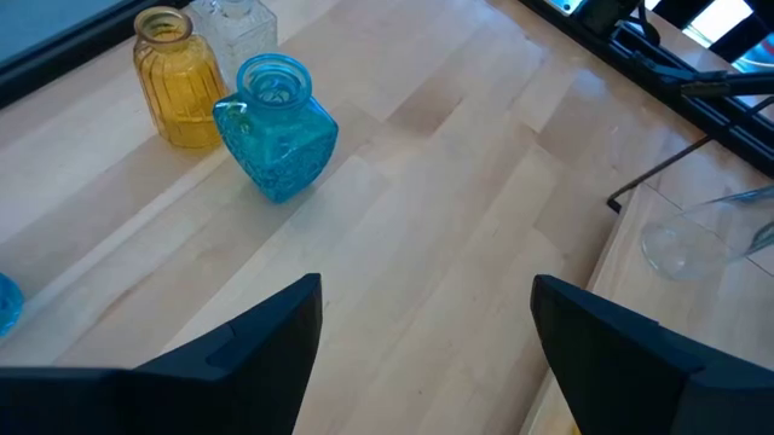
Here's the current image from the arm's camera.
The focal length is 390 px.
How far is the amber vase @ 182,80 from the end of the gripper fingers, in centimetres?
That's about 27.2 cm.
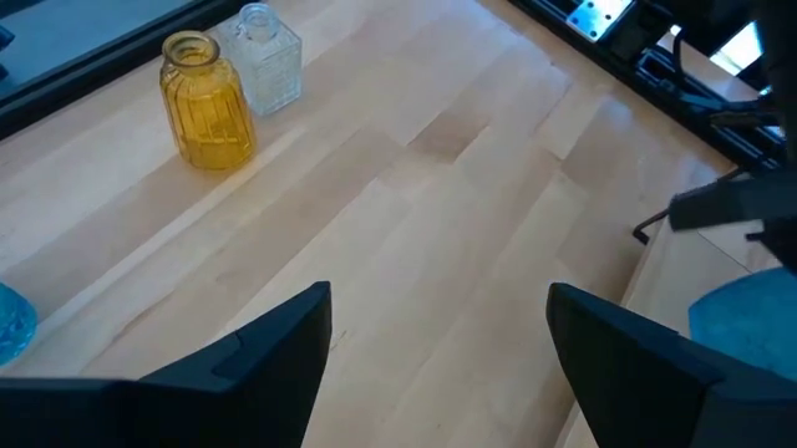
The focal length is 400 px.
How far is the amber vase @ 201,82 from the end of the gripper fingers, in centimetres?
That's about 26.5 cm.
